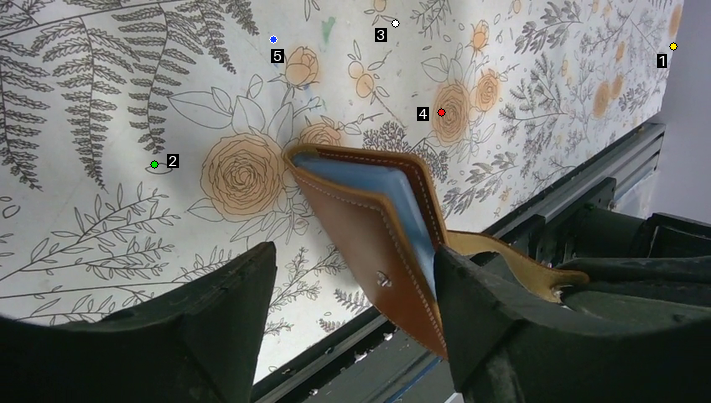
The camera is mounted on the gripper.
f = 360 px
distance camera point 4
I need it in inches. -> Point 4 sits 9.3 in from the camera.
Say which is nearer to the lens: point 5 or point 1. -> Checking point 5 against point 1, the one with less depth is point 5.
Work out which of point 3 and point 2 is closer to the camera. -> Comparing how far point 3 and point 2 are from the camera, the nearer is point 2.
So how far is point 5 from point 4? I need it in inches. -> The direct distance between point 5 and point 4 works out to 4.8 in.
